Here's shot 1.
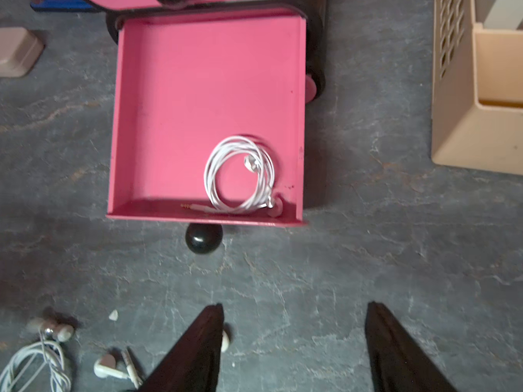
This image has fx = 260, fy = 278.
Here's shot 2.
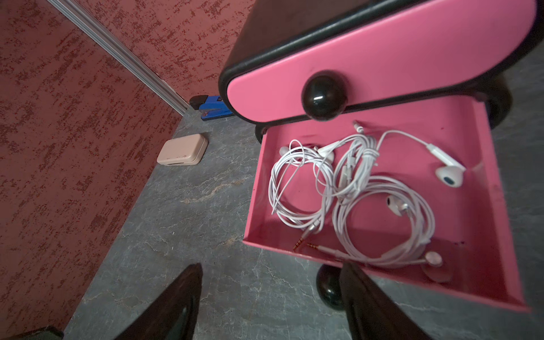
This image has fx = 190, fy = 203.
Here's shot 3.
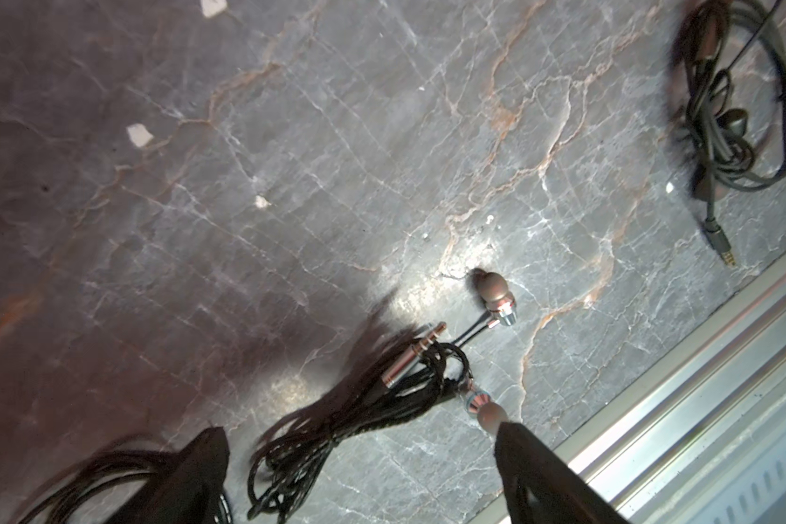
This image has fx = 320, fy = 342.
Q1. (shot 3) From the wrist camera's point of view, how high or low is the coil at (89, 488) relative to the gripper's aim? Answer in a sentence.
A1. To line the gripper up with the coil at (89, 488) in its own frame, it must move 0.03 meters down.

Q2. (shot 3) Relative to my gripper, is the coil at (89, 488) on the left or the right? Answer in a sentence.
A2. For alignment with the coil at (89, 488), the direction of travel is left.

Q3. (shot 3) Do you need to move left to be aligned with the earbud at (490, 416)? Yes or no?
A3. no

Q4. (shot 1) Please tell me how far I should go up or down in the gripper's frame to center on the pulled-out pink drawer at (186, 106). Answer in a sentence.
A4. The TCP, moving up or down in the tool frame to center on the pulled-out pink drawer at (186, 106), needs to go 0.03 meters up.

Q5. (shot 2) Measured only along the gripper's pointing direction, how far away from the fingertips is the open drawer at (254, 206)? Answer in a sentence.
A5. The open drawer at (254, 206) lies ahead of the gripper tips, along the gripper axis, by 0.10 meters.

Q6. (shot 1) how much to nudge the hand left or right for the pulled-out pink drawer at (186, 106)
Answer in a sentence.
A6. For the fingers to line up with the pulled-out pink drawer at (186, 106), the hand should shift 0.10 meters left.

